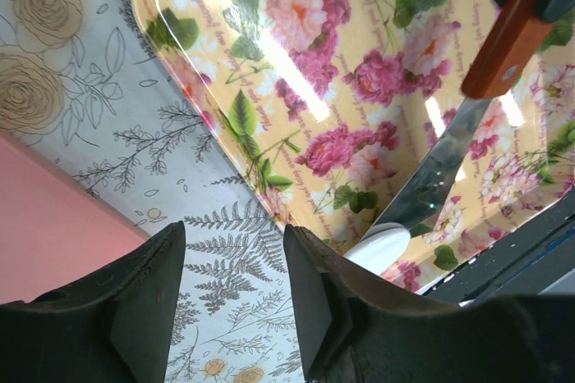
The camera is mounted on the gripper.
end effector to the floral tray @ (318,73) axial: 9 centimetres
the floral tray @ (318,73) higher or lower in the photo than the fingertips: higher
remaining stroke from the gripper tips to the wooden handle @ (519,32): 7 centimetres
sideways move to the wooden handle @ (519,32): right 12 centimetres
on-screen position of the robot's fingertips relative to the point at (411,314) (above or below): above
